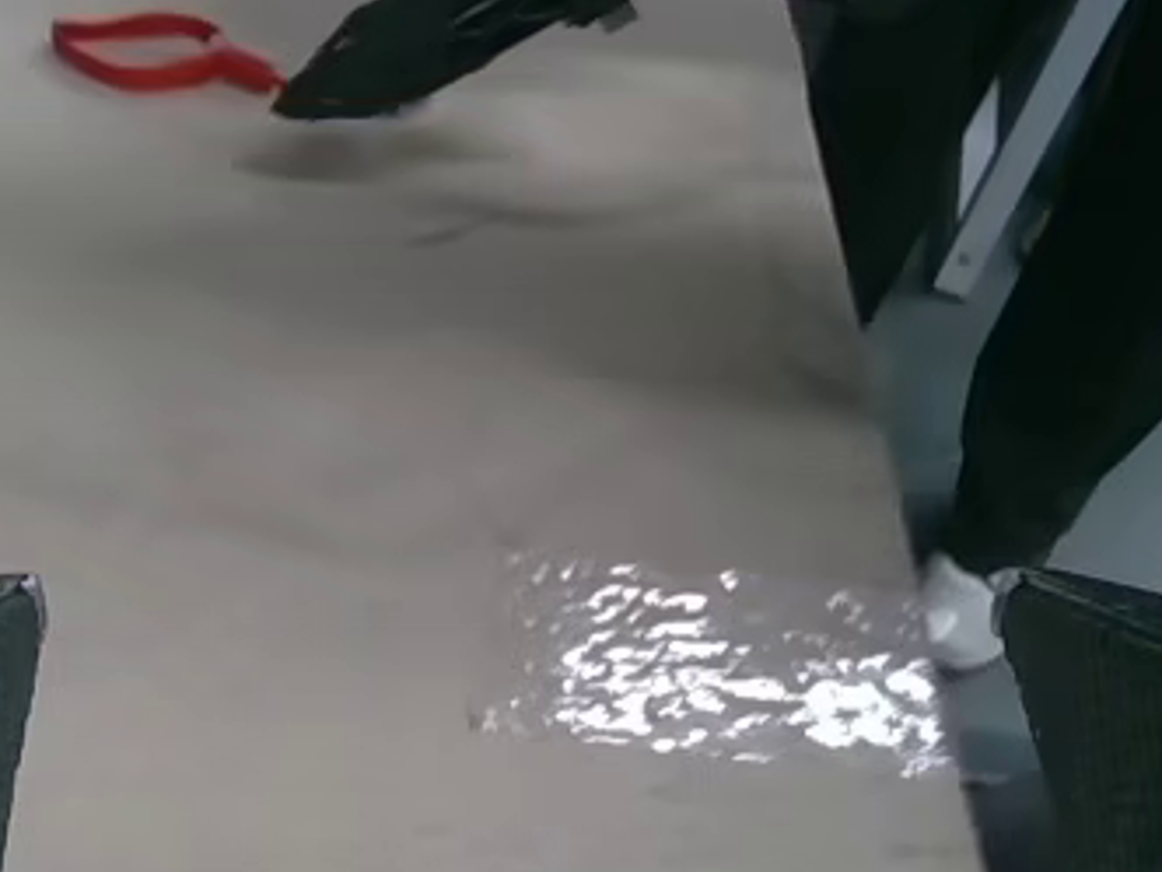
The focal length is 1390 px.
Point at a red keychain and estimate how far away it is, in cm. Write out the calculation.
Position in the image: (225, 64)
Endpoints: (54, 52), (246, 52)
Span in pixels = 246 − 54 = 192 px
Real span ≈ 5.3 cm
Distance from the camera = focal length × real span / span in pixels = 1390 × 5.3 / 192 = 38.4 cm
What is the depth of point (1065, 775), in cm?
9.2
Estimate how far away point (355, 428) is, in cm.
30.5
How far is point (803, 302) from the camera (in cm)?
34.5
